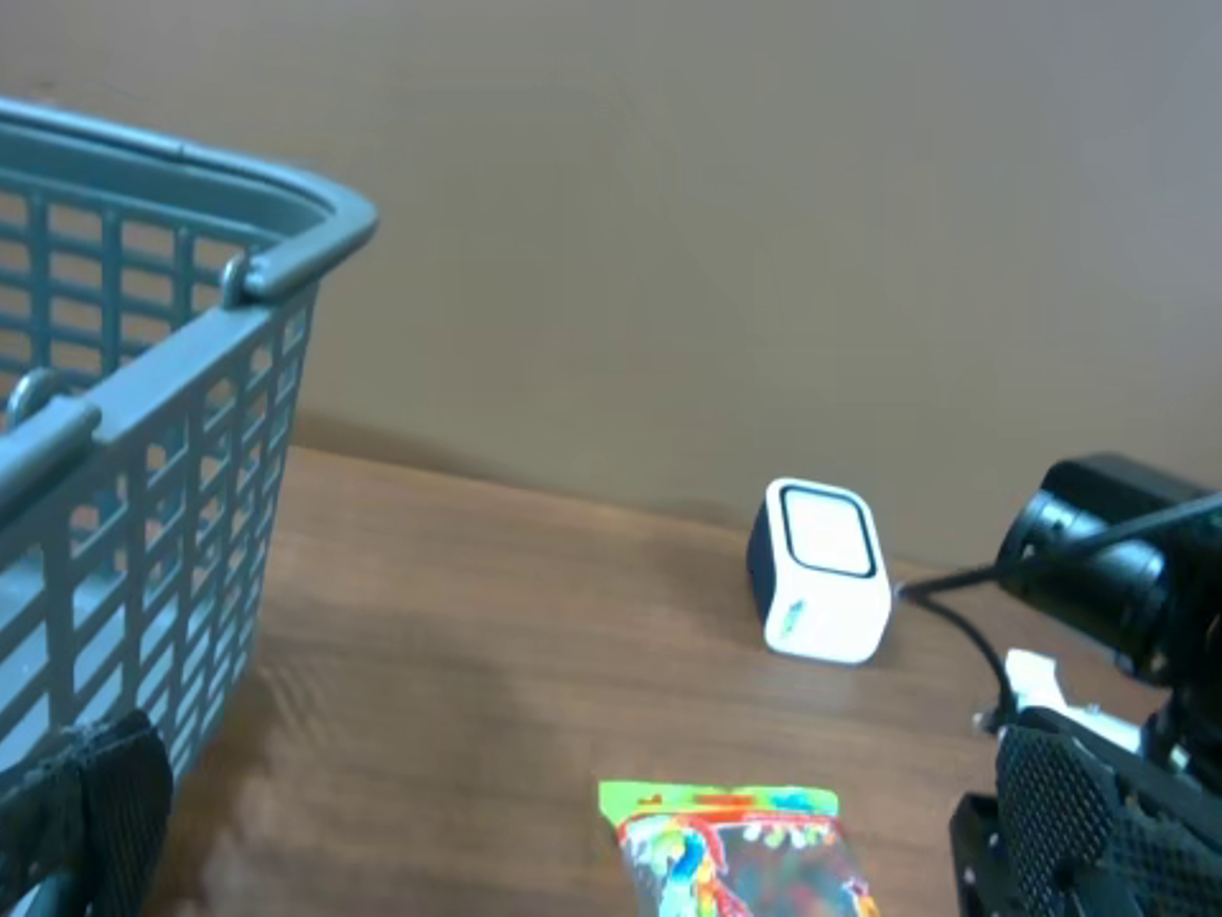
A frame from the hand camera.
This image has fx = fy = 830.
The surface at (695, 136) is thirty-two centimetres above the table.
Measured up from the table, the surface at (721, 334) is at eighteen centimetres.
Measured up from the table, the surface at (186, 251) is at twenty-three centimetres.
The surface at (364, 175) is twenty-four centimetres above the table.
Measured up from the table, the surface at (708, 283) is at twenty-one centimetres.
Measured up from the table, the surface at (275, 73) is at thirty centimetres.
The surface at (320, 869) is zero centimetres above the table.
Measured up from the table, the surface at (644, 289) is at twenty centimetres.
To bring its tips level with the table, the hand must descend thirty centimetres.
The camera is thirty-seven centimetres above the table.
